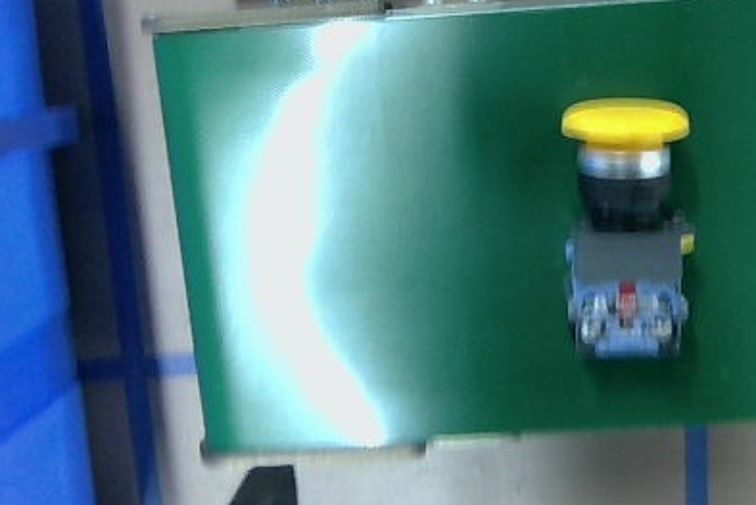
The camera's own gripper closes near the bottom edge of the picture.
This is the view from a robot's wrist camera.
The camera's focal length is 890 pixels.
left/right distance from the fingertips to the yellow-capped button at [603, 121]
Report lengths in cm. Round it. Reply in plain English.
=> Seen from the wrist camera, the yellow-capped button at [603, 121] is offset from the fingertips by 2cm to the right.
How far forward until the jaws are level with the yellow-capped button at [603, 121], in cm? Round it. Reply in plain English.
=> The fingertips would come level with the yellow-capped button at [603, 121] after a forward move of 14cm.
